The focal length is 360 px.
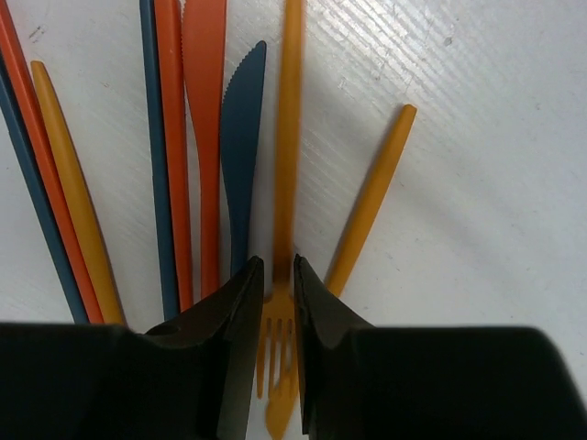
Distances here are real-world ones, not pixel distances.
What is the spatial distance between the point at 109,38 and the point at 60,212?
0.231ft

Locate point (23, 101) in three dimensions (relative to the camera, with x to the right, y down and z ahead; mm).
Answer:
(-97, -45, 127)

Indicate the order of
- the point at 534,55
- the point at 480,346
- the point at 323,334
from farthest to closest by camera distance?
the point at 534,55 > the point at 323,334 > the point at 480,346

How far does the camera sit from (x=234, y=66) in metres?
0.124

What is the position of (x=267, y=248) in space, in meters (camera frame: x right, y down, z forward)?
(-0.011, 0.010, 0.152)

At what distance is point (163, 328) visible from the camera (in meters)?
0.076

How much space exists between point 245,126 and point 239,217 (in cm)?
3.6

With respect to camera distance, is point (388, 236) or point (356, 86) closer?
point (356, 86)

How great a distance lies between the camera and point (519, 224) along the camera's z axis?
0.482 ft

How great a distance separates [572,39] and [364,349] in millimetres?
144

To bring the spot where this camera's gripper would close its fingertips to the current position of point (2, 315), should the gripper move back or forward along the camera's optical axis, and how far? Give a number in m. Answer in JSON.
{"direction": "forward", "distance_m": 0.020}

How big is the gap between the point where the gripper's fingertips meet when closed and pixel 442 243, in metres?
0.069

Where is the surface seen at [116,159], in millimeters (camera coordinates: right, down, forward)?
(-68, -26, 137)

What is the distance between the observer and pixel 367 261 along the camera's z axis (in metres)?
0.155

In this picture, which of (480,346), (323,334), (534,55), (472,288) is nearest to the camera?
(480,346)

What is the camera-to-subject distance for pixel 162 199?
14.2cm

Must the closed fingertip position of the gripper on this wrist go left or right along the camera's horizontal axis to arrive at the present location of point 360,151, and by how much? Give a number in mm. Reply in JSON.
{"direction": "right", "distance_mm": 32}

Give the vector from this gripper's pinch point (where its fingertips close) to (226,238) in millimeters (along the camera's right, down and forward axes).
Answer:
(-22, -11, 1)

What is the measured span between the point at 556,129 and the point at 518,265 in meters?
0.058

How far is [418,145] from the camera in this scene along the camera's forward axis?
0.441ft

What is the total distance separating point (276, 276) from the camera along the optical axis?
6.12 inches

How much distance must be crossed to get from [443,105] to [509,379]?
11.8 centimetres

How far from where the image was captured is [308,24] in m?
0.118

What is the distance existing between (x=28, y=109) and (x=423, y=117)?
5.64 inches

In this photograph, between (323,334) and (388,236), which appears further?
(388,236)

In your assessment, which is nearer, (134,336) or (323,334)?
(134,336)

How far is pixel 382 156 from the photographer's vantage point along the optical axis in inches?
5.26
